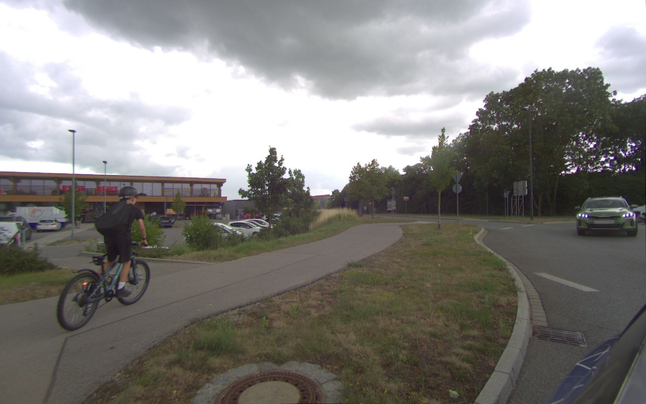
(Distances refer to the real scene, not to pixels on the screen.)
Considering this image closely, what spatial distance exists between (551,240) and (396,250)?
6.29 m

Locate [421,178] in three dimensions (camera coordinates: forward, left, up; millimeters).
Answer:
(64496, -19907, 3715)

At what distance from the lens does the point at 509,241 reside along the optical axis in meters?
11.8

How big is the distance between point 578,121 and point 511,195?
411 inches

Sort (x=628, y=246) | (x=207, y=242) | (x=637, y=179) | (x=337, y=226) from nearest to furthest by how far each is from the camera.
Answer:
(x=628, y=246) < (x=207, y=242) < (x=337, y=226) < (x=637, y=179)

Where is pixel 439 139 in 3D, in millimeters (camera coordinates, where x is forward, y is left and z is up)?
(17972, -6525, 3056)

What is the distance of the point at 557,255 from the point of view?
29.2ft

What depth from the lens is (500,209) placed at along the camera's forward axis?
4453 cm

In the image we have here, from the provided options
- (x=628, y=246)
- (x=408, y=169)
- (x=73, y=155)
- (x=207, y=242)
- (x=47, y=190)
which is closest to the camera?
(x=628, y=246)

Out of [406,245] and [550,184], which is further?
[550,184]

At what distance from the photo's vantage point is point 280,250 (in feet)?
33.5

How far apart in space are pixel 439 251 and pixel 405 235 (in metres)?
5.33

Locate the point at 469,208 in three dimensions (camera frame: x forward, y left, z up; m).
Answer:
(48.74, -22.03, -1.46)

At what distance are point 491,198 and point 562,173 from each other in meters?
9.54

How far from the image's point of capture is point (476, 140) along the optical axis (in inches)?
1615

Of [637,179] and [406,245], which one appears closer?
[406,245]

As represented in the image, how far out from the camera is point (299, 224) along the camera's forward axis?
24.4 meters

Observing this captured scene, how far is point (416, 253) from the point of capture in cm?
893

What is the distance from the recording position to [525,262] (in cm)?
803

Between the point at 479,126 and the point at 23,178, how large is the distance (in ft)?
239

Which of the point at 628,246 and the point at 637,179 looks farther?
the point at 637,179

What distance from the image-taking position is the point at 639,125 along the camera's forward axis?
124 ft

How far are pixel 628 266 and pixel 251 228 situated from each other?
25.6 meters
